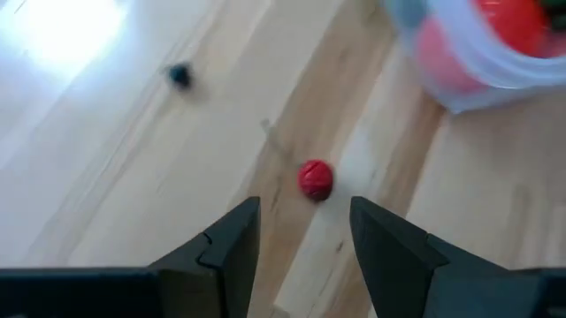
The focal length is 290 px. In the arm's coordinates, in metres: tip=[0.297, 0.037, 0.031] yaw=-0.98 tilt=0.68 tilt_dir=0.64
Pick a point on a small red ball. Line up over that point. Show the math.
Small red ball: at (316, 179)
Where the gripper would land: (308, 225)
Offset right in the picture ≈ 0.004 m
Offset up in the picture ≈ 0.022 m
Picture right, in the arm's axes = (cos(yaw), sin(yaw)) = (cos(-0.98), sin(-0.98)) = (0.557, -0.830)
Picture up, in the arm's axes = (-sin(yaw), cos(yaw)) = (0.830, 0.557)
Move = offset right · picture right + offset up · picture up = 0.004 · (0.557, -0.830) + 0.022 · (0.830, 0.557) = (0.020, 0.009) m
New position = tip + move = (0.297, 0.037) + (0.020, 0.009) = (0.317, 0.046) m
Length of the move = √(0.020² + 0.009²) = 0.022 m
Lined up to begin with (within 0.02 m)? 0.022 ≥ 0.02, so no
